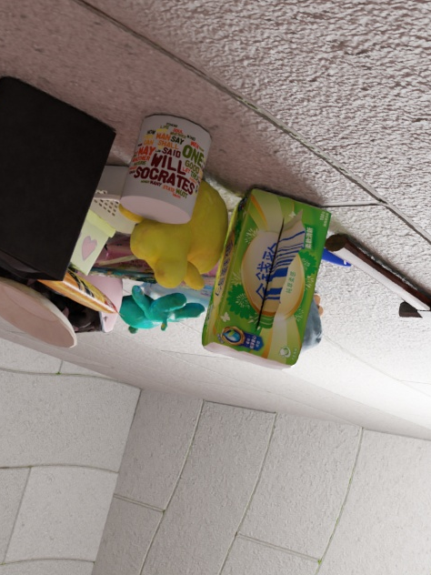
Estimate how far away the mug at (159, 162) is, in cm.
87.4
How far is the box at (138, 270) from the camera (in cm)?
120.6
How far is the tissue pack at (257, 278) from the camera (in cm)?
94.8
